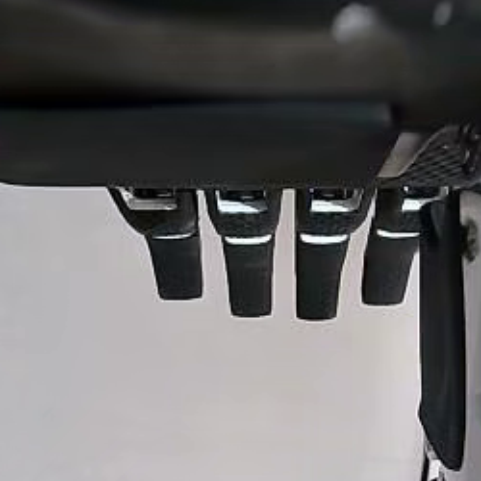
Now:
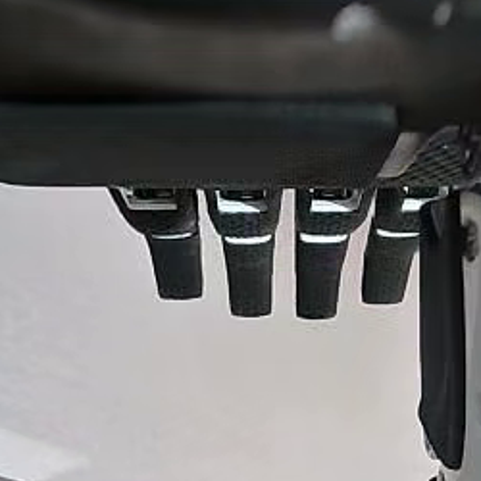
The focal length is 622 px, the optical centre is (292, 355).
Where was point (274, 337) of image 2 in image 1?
[198, 322]
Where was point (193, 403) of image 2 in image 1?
[109, 395]
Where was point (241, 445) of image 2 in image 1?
[167, 436]
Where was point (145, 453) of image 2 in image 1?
[57, 451]
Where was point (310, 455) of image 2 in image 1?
[245, 441]
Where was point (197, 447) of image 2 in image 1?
[117, 441]
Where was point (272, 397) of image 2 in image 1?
[199, 384]
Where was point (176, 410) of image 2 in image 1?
[90, 404]
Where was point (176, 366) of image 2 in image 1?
[87, 357]
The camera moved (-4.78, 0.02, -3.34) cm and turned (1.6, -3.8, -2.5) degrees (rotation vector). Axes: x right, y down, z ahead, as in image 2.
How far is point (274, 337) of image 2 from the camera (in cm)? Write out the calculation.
In image 1: (198, 322)
Lens distortion: small
With the camera's turn undone = (198, 322) rotated by (-1.6, 3.8, 2.5) degrees = (241, 336)
Disparity in x = 241 − 274 = -33 px
Pixels from centre = 241 − 292 = -51 px
Depth = (focal length × move right − pixels from centre × move ahead) / disparity = (622 × (-4.78) − (-51) × (-3.34)) / (-33) = (-2973.16 − 170.34) / (-33) = -3143.5 / (-33) = 95.3 cm
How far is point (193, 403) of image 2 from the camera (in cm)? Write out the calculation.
In image 1: (109, 395)
Lens distortion: small
With the camera's turn undone = (109, 395) rotated by (-1.6, 3.8, 2.5) degrees = (151, 405)
Disparity in x = 151 − 193 = -42 px
Pixels from centre = 151 − 292 = -141 px
Depth = (focal length × move right − pixels from centre × move ahead) / disparity = (622 × (-4.78) − (-141) × (-3.34)) / (-42) = (-2973.16 − 470.94) / (-42) = -3444.1 / (-42) = 82.0 cm
